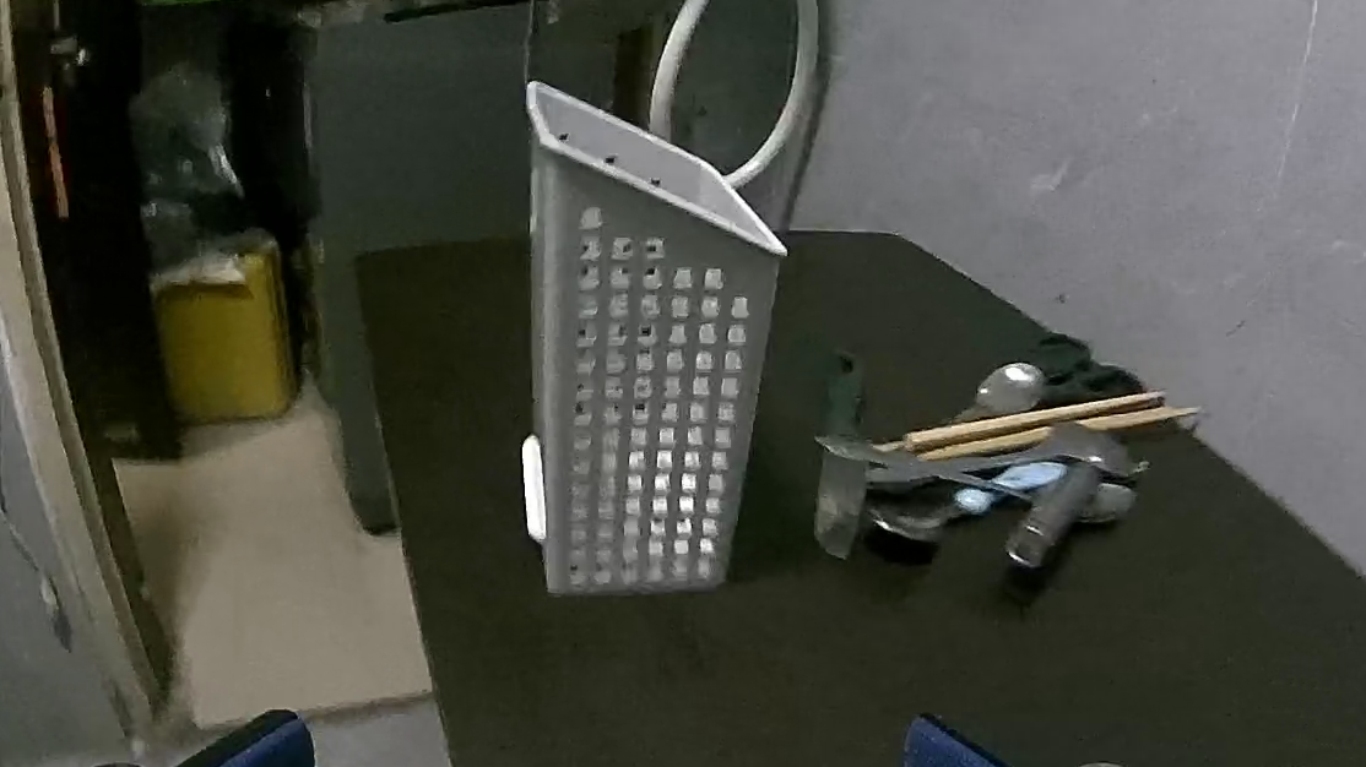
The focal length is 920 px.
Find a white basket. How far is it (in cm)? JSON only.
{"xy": [649, 259], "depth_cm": 27.4}
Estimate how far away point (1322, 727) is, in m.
0.29
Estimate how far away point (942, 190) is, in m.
0.72
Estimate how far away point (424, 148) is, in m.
1.21
